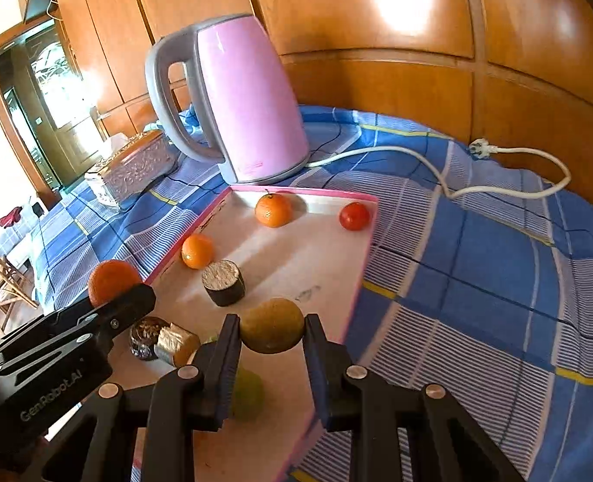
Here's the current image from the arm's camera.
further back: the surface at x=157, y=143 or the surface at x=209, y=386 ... the surface at x=157, y=143
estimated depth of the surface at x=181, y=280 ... 25.7 centimeters
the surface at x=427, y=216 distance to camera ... 26.7 centimeters
